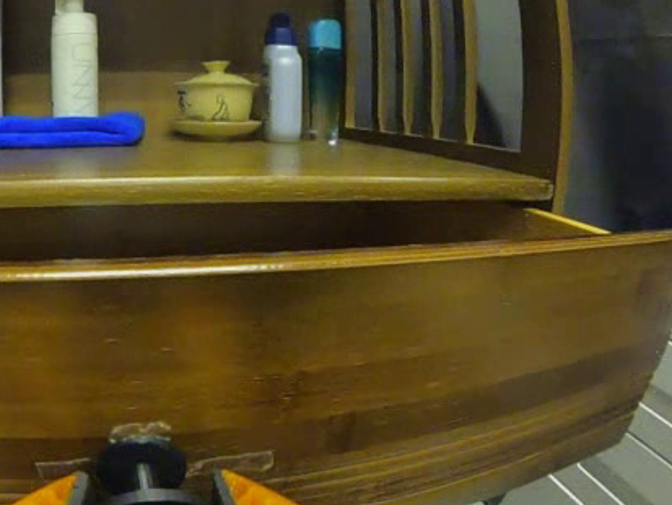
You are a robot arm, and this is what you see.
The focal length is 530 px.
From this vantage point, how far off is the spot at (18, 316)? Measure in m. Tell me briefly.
Depth: 0.118 m.

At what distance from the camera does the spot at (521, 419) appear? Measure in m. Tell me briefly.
Depth: 0.202 m.

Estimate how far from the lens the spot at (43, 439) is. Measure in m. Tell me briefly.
The spot at (43, 439) sits about 0.129 m away.

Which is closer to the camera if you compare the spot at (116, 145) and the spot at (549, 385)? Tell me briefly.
Closer: the spot at (549, 385)

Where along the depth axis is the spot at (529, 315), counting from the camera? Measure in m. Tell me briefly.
Roughly 0.187 m.

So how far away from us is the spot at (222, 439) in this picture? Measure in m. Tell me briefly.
Around 0.150 m.

